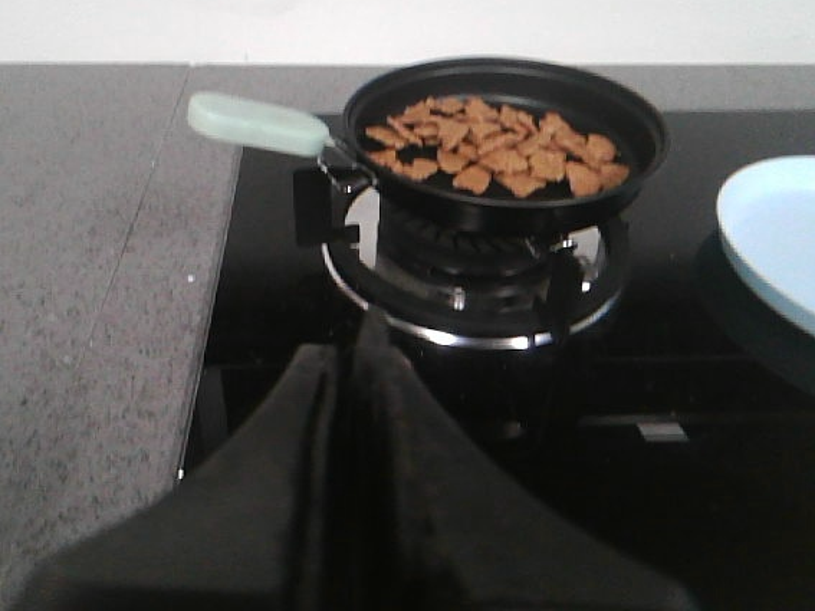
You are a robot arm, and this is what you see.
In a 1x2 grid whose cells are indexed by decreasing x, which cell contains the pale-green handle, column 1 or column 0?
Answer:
Column 1
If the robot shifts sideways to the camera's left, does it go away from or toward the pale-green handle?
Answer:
Toward
